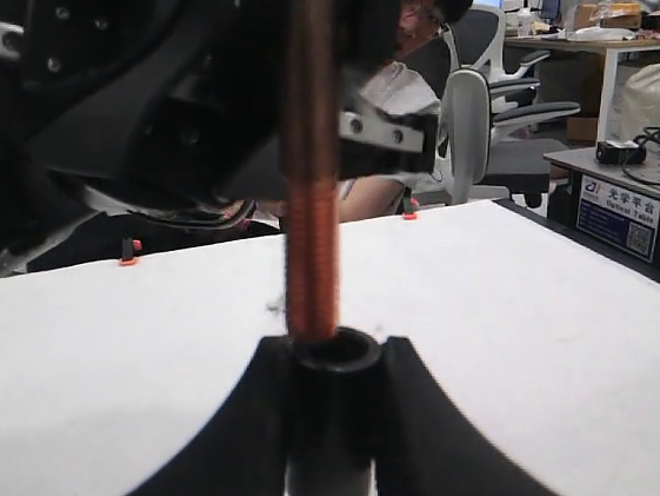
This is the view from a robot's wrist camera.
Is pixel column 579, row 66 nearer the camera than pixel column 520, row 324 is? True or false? False.
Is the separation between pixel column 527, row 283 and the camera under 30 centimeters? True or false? False.
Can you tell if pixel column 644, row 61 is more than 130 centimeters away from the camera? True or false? True.
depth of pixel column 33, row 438 37.8 centimeters.
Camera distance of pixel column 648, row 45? 269.4 centimeters.
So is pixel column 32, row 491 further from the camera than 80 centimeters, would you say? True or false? False.
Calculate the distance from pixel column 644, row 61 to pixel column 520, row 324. 294.5 centimeters.
